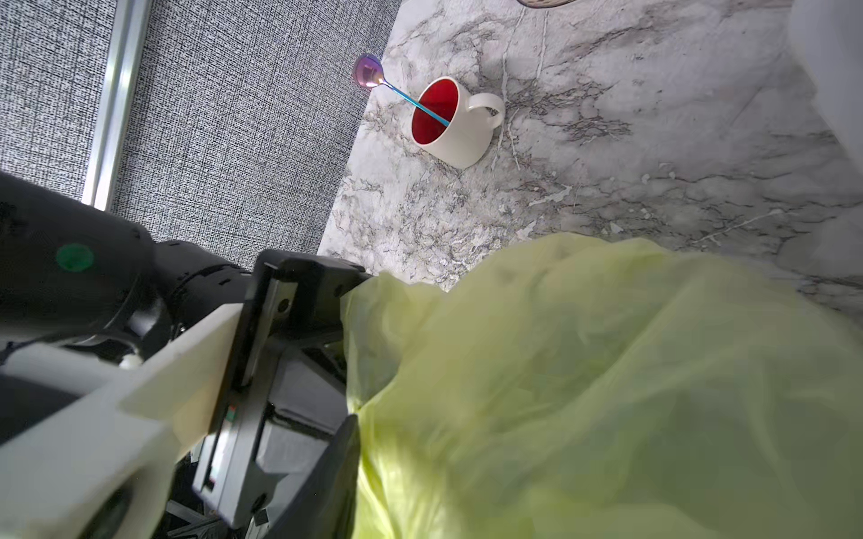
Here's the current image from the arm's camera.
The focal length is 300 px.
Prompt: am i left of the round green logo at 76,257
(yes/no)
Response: no

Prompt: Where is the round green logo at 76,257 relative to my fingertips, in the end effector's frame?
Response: left 13.5 cm / up 3.6 cm / forward 4.2 cm

